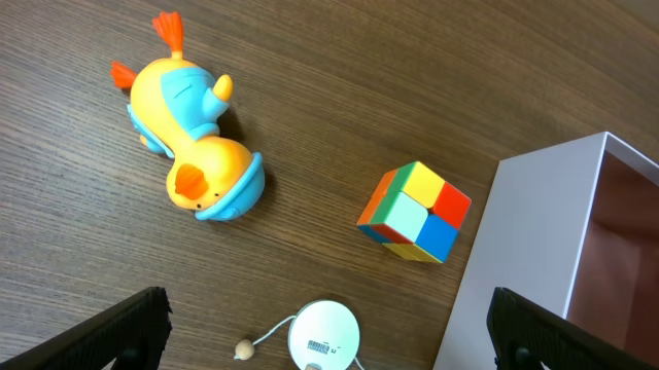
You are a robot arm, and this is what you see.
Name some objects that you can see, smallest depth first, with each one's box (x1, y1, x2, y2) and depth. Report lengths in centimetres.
1. yellow rubber duck: [111, 12, 265, 221]; 18.5 cm
2. white box: [433, 133, 659, 370]; 20.4 cm
3. colorful puzzle cube: [357, 161, 471, 263]; 21.5 cm

